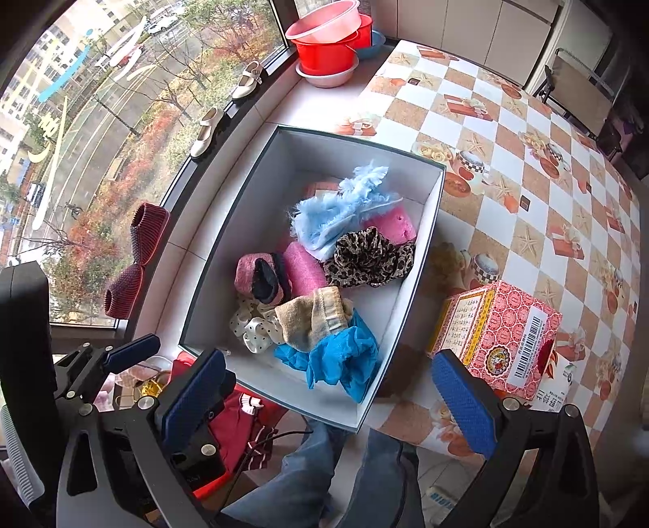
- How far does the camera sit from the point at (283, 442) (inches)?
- 31.3 inches from the camera.
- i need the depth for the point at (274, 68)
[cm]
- That's 91.3 centimeters.
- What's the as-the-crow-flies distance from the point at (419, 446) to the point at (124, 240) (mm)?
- I get 2550 millimeters.
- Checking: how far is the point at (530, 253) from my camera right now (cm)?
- About 29.0 centimeters.
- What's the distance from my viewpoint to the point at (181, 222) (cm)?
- Its depth is about 90.4 centimeters.
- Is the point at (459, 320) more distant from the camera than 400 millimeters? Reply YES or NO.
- NO
